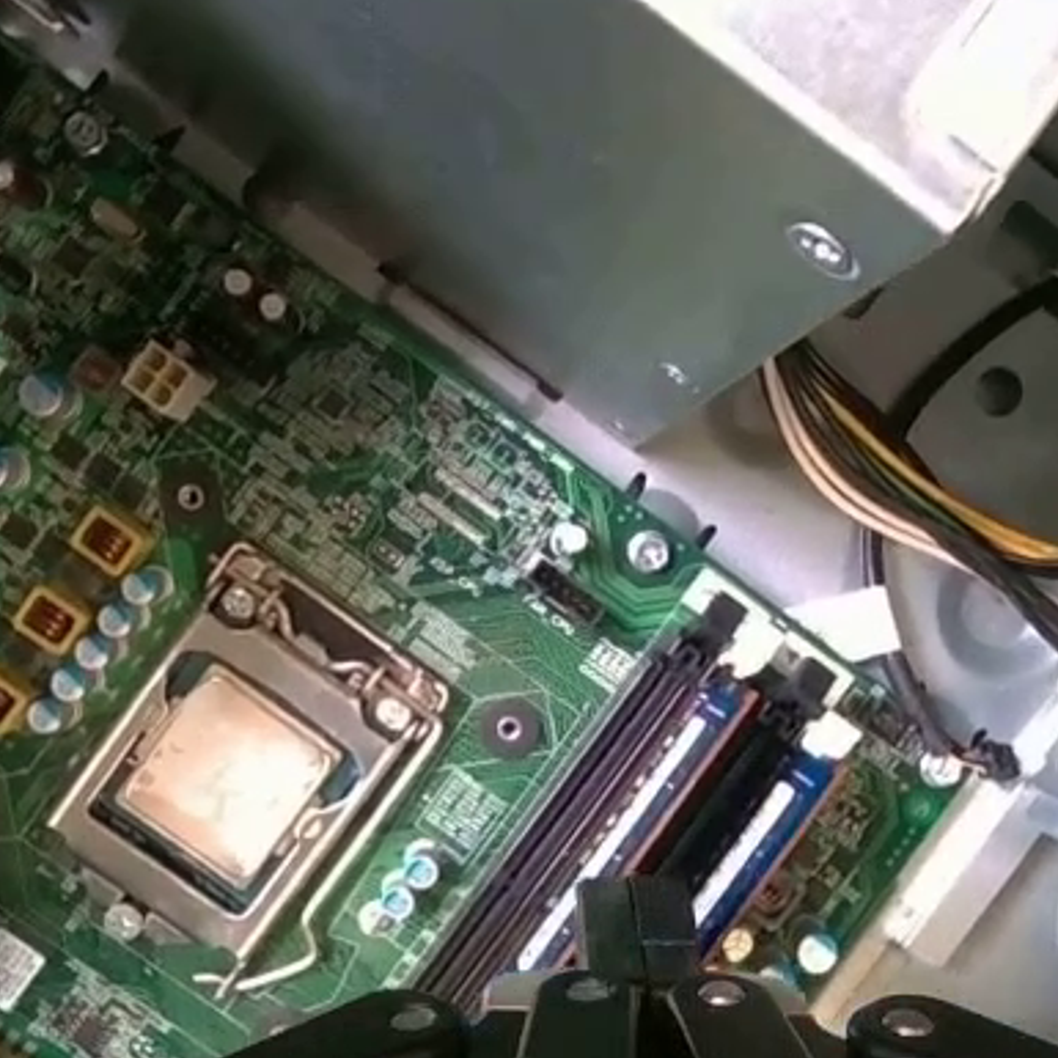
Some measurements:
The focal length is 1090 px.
**Question:** Test: the processor socket at x=270, y=746 width greater than 2.8 centimetres?
A) Yes
B) No
**Answer:** A

**Question:** Report the depth value at the processor socket at x=270, y=746.
A) 30.3 centimetres
B) 13.6 centimetres
C) 45.3 centimetres
D) 20.3 centimetres
**Answer:** D

